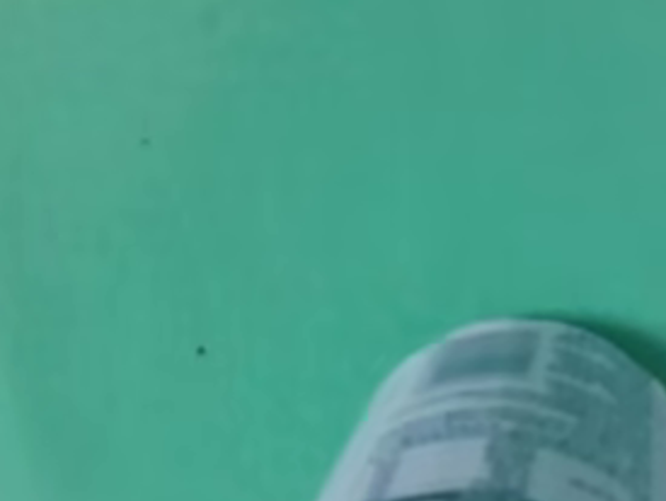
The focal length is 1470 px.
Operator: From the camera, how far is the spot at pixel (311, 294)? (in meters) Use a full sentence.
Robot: The distance between the lens and the spot at pixel (311, 294) is 0.237 m.
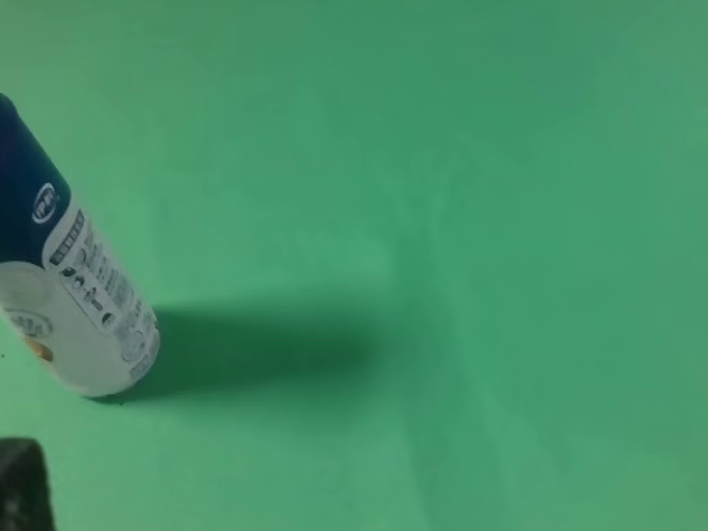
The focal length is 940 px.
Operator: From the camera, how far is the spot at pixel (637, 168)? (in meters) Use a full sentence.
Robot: The distance between the lens and the spot at pixel (637, 168) is 0.471 m.
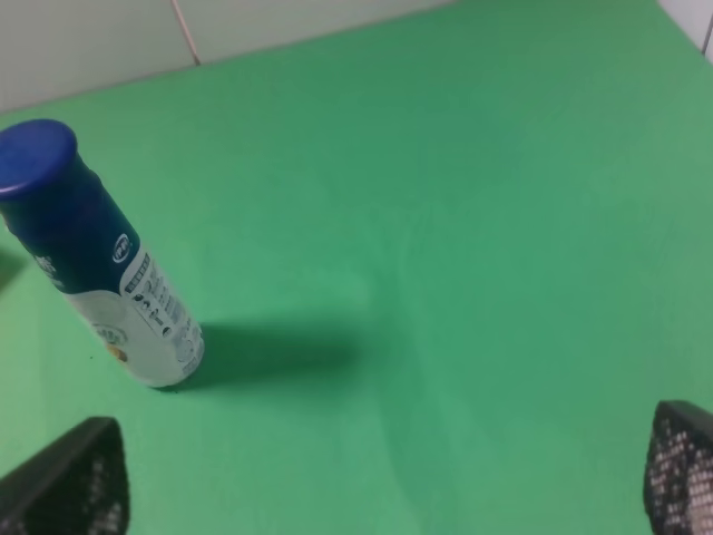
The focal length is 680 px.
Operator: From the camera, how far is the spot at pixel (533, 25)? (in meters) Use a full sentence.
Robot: The distance between the lens and the spot at pixel (533, 25) is 0.618 m.
